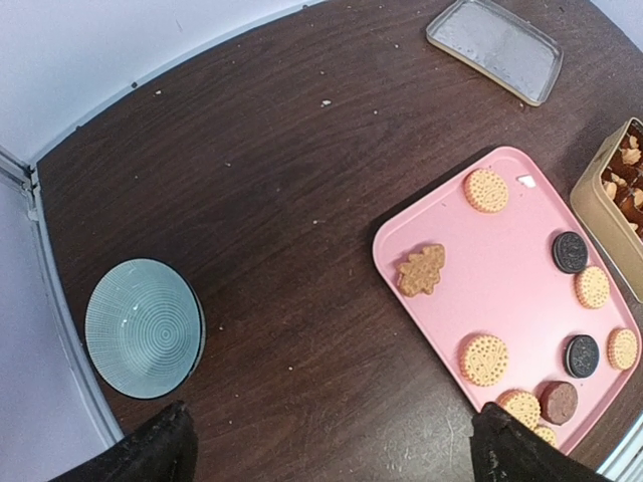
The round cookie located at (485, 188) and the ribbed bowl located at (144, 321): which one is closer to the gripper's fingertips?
ribbed bowl
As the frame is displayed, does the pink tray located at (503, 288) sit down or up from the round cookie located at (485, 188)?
down
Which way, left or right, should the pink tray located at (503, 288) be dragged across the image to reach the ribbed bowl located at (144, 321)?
left
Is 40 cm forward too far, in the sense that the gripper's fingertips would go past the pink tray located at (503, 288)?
yep
